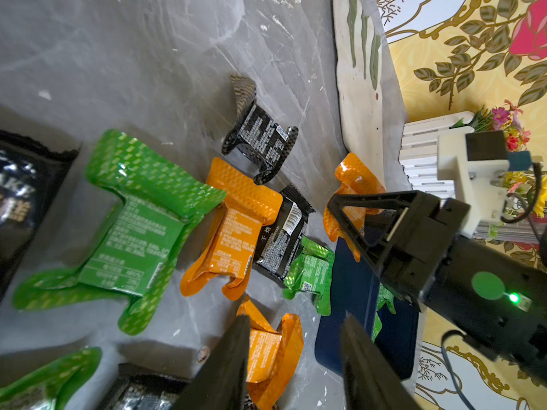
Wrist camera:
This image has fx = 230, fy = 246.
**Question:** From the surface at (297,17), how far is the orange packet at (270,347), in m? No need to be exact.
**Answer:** About 0.29 m apart.

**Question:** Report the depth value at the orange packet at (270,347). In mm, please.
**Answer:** Depth: 189 mm.

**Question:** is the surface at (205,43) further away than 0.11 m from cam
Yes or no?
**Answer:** yes

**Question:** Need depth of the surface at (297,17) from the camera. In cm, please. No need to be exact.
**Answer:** About 23 cm from the camera.

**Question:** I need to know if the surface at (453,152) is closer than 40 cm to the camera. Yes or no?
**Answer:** yes

